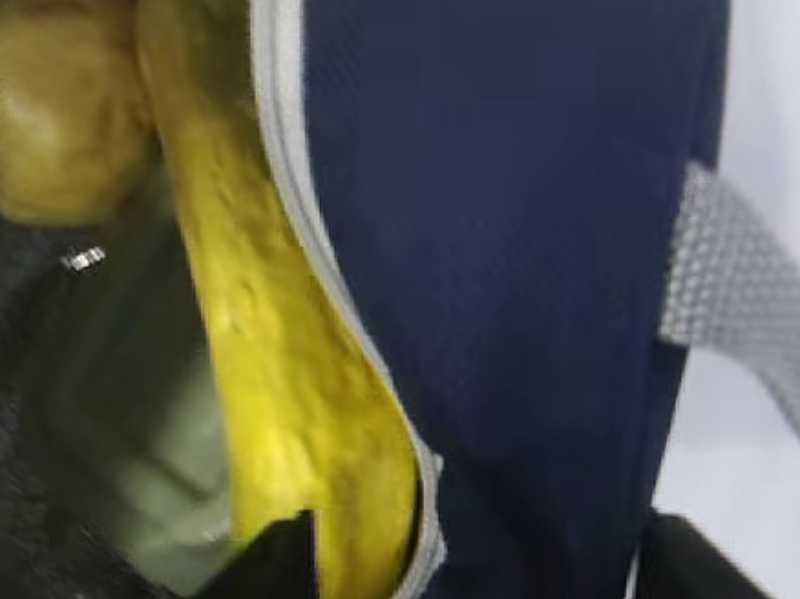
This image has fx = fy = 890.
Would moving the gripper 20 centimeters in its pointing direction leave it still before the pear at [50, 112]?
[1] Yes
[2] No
[2]
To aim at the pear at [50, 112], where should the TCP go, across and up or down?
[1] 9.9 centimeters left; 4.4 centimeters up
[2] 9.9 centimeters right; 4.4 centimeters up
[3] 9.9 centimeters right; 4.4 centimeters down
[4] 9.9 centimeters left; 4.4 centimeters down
[1]
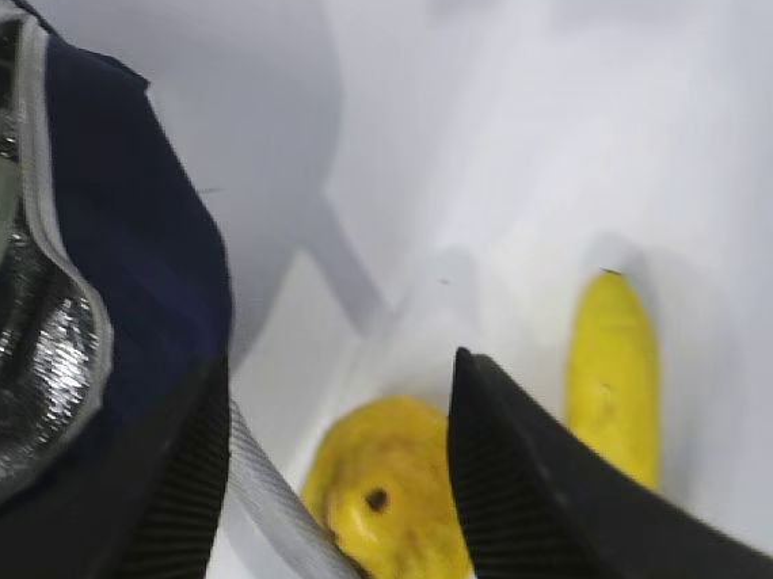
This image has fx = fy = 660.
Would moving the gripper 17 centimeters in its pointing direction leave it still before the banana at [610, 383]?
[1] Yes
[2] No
[2]
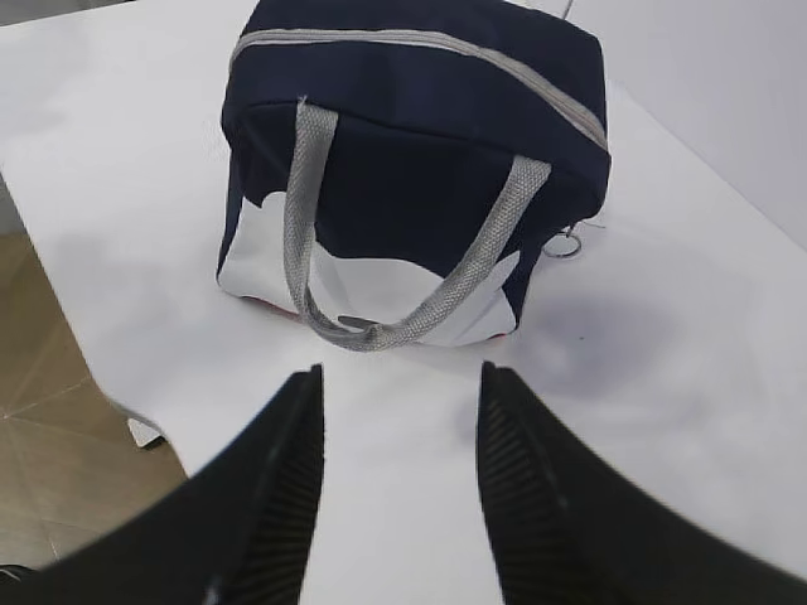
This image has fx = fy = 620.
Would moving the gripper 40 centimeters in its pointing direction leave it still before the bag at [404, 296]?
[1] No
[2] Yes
[1]
